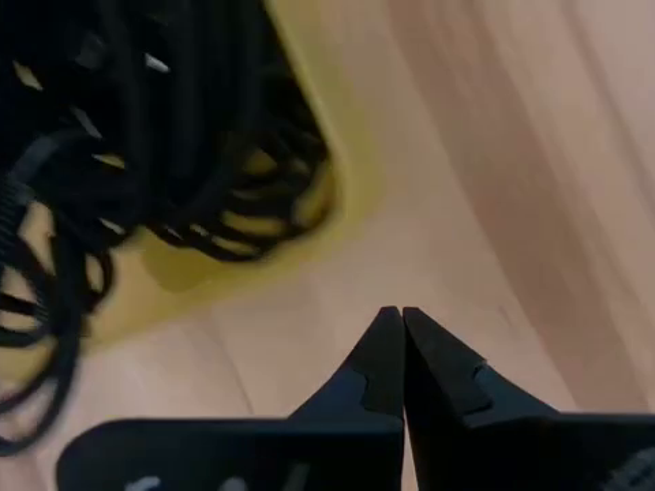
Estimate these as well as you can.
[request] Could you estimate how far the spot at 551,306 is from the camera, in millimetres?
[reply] 142 millimetres.
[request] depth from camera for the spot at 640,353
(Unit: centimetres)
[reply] 13.5 centimetres.
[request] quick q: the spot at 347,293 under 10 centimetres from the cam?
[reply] No.
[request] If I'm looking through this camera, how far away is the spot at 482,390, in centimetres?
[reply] 6.4 centimetres.
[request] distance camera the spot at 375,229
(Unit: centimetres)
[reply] 16.0 centimetres.
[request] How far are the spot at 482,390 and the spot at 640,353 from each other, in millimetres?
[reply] 107 millimetres.
